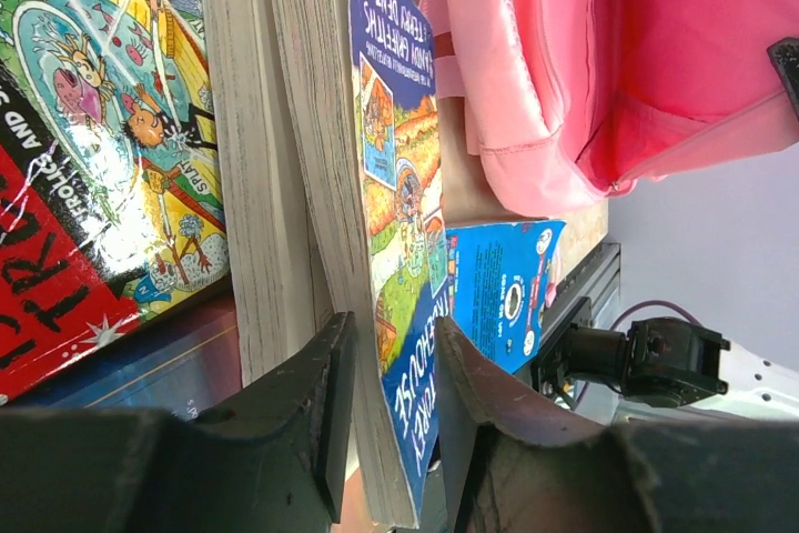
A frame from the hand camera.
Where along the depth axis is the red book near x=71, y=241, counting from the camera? 13.1 cm
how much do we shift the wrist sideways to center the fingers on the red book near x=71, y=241 Left by 8.9 cm
